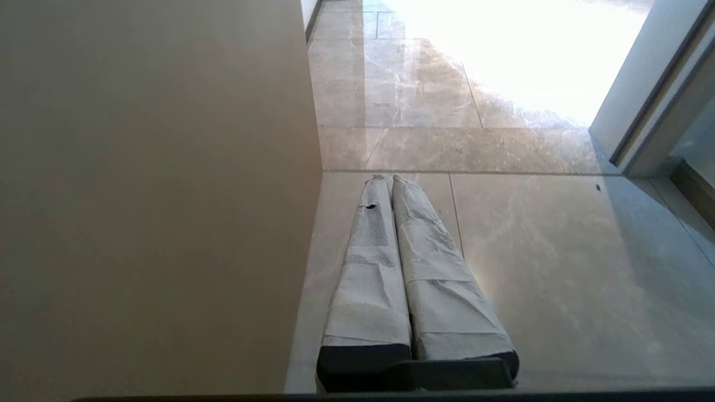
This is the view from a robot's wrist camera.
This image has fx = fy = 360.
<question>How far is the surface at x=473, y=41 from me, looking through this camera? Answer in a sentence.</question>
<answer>The surface at x=473, y=41 sits about 73.6in away.</answer>
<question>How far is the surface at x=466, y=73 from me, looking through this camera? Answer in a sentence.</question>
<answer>The surface at x=466, y=73 sits about 63.7in away.</answer>
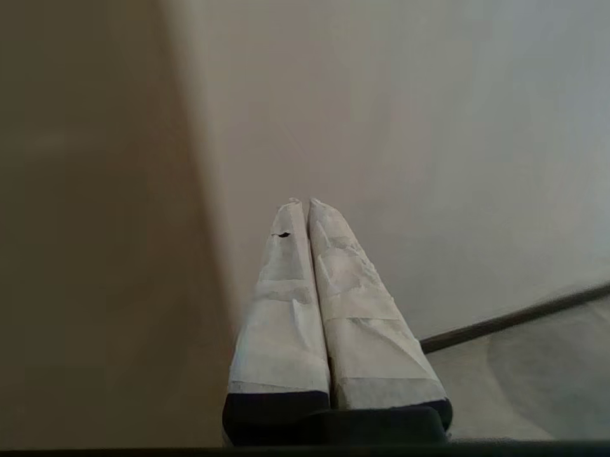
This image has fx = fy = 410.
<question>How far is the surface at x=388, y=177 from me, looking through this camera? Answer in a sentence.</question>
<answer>The surface at x=388, y=177 sits about 18.2in away.</answer>
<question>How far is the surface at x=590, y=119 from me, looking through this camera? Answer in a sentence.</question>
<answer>The surface at x=590, y=119 sits about 20.2in away.</answer>
